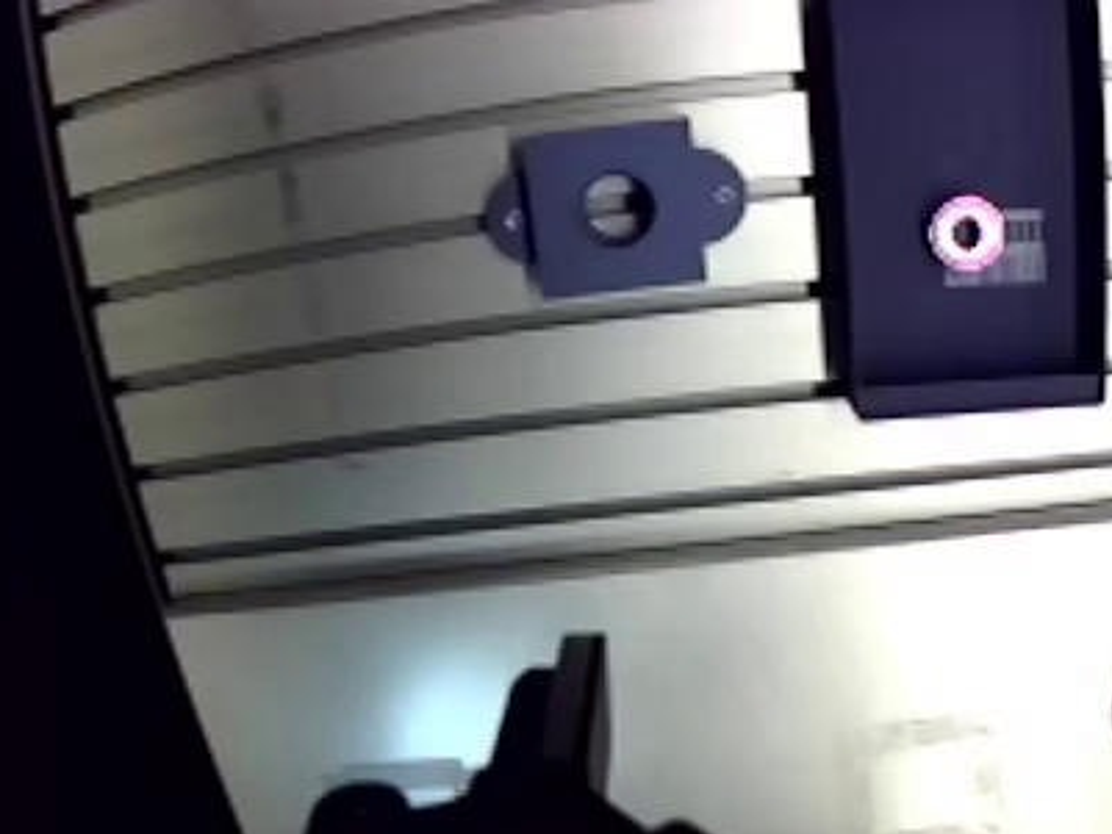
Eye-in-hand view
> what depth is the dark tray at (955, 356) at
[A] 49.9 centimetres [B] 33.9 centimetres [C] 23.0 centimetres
A
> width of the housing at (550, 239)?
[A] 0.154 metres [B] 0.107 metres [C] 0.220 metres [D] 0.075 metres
D
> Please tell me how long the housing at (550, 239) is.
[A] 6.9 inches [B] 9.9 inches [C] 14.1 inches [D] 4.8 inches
D
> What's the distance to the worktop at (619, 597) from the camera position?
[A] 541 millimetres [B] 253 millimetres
A
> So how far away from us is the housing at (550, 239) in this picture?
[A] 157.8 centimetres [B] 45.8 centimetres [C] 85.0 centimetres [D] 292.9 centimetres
B
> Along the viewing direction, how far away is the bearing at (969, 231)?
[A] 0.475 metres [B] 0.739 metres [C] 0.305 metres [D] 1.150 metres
A
